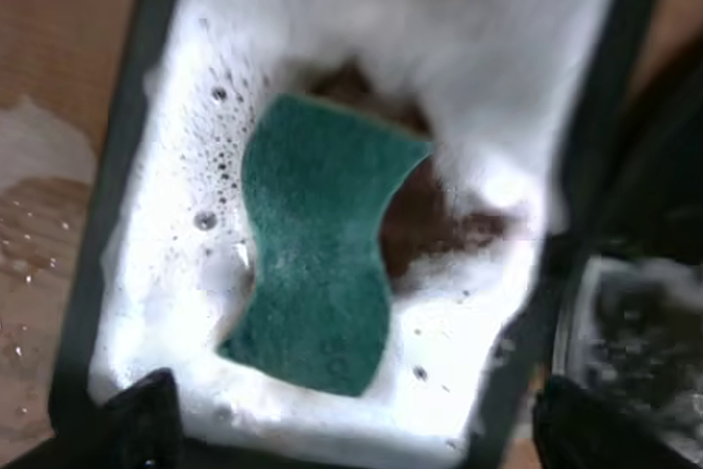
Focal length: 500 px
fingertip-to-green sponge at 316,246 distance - 0.11 metres.
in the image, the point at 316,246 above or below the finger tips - Above.
